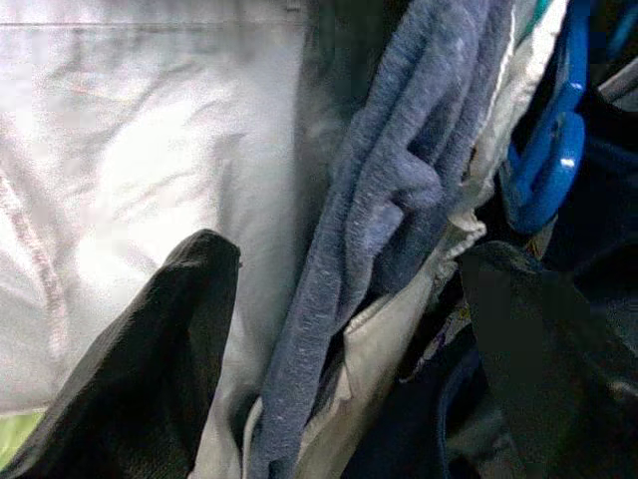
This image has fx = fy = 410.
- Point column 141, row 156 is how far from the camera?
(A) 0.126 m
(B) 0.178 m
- B
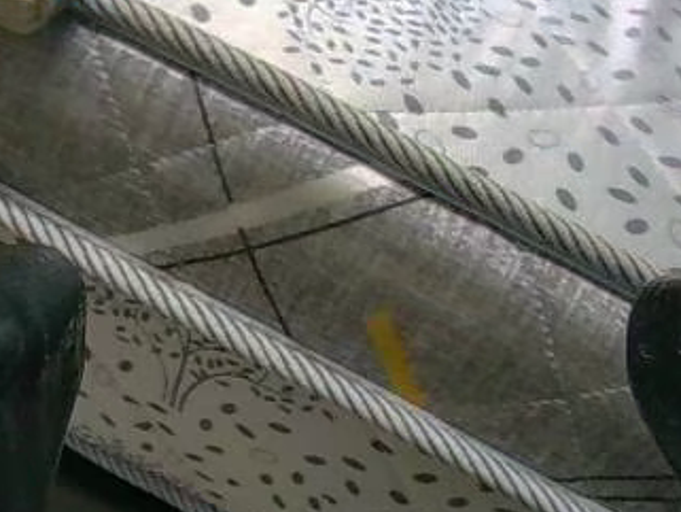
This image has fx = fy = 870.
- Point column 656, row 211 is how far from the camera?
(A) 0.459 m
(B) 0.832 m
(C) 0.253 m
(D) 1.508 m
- C
